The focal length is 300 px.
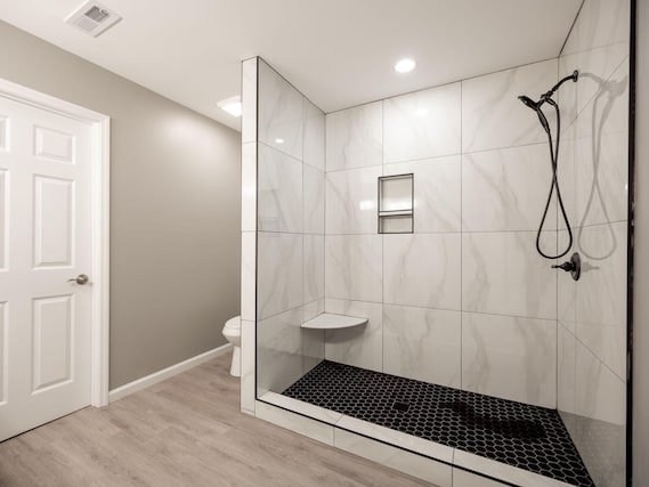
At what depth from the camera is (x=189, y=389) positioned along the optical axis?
8.13 ft

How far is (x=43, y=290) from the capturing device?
1920mm

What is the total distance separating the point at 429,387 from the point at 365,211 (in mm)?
1582

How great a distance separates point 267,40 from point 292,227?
1.33 m

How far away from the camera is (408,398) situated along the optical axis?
2.30m

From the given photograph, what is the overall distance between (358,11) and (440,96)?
1.11 meters

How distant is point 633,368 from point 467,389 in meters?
1.41

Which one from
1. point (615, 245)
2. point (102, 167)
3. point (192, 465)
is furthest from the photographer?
point (102, 167)

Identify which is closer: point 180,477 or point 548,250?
point 180,477

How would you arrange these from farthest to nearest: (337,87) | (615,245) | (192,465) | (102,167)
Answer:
(337,87) → (102,167) → (192,465) → (615,245)

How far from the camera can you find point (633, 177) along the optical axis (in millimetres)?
1195

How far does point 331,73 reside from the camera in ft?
7.77

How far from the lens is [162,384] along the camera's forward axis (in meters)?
2.54

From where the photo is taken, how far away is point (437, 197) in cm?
256

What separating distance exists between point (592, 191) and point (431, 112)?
138 centimetres

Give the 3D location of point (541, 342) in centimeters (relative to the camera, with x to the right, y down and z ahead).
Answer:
(153, 70, 222)

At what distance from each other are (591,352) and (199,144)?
335 cm

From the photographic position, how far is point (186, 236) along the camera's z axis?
2886 mm

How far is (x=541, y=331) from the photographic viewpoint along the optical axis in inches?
87.6

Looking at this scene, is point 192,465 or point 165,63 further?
point 165,63

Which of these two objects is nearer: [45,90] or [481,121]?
[45,90]

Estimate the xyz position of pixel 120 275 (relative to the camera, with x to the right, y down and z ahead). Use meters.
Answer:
(-1.62, 0.25, 2.31)

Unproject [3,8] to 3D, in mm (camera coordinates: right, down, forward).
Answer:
(-1811, -1326, 1606)
